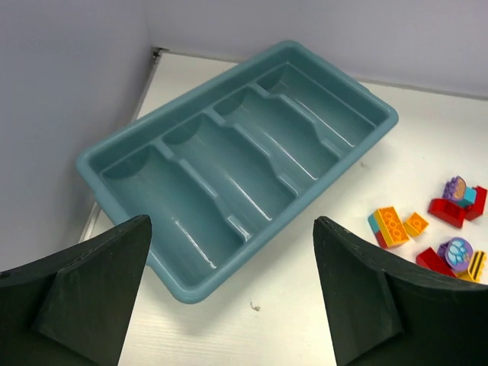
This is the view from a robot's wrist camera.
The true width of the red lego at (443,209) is 3.6 cm.
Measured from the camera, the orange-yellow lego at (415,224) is 52.3 cm away.
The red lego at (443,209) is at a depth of 54.0 cm.
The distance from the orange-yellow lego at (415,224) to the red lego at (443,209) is 6.9 cm.
